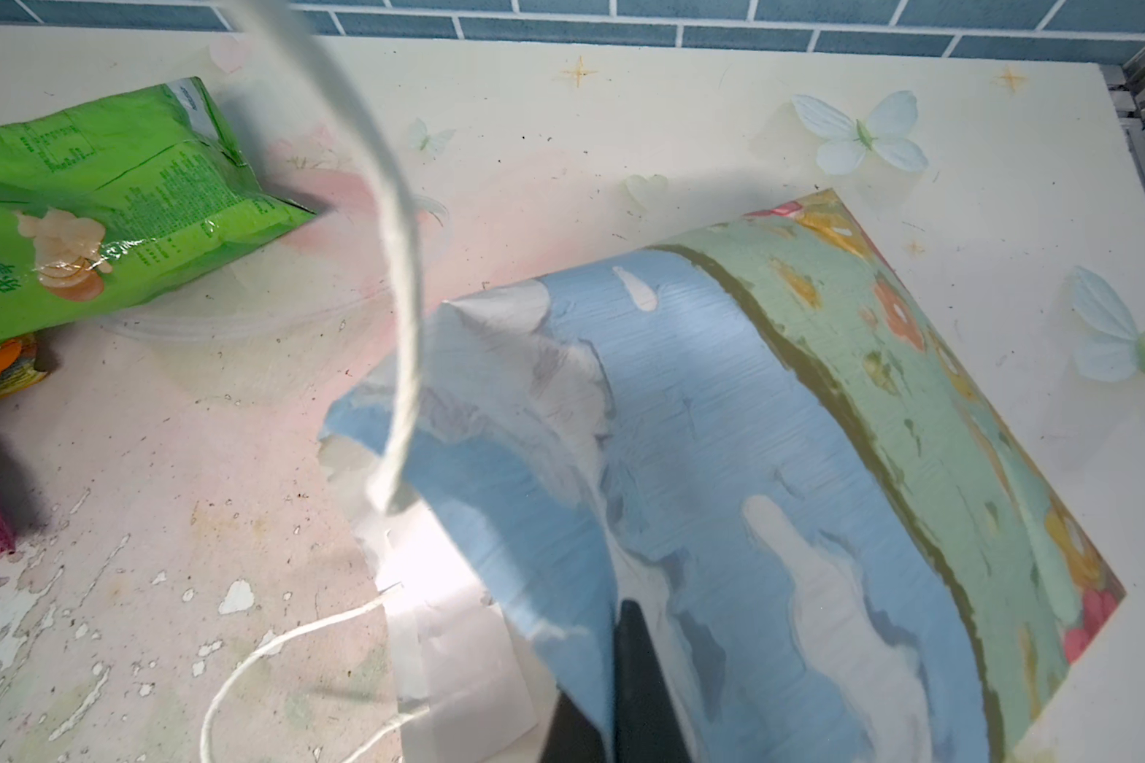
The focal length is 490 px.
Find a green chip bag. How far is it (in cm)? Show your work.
Position in the image: (62, 214)
Opposite edges: (72, 107), (128, 306)
Size in pixels = √((128 − 72)² + (306 − 107)²) = 207 px
Physical size ≈ 13.6 cm
Distance = focal length × physical size ÷ size in pixels = 490 × 13.6 ÷ 207 = 32.2 cm
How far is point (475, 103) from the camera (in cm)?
44.3
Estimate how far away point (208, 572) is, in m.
0.311
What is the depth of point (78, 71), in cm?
47.4
